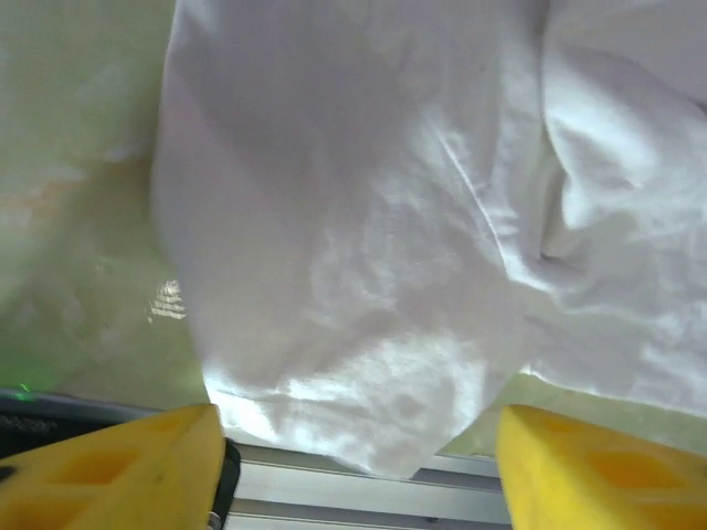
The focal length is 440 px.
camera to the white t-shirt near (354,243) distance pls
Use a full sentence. The z-distance from the camera to the white t-shirt near (354,243) is 182 mm.
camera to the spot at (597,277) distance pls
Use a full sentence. The z-distance from the camera to the spot at (597,277) is 214 mm.
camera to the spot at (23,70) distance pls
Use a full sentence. The z-distance from the camera to the spot at (23,70) is 142 mm.
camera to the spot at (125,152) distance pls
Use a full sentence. The z-distance from the camera to the spot at (125,152) is 155 mm.
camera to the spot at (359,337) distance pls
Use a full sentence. The z-distance from the camera to the spot at (359,337) is 194 mm.
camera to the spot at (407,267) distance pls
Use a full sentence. The z-distance from the camera to the spot at (407,267) is 190 mm.
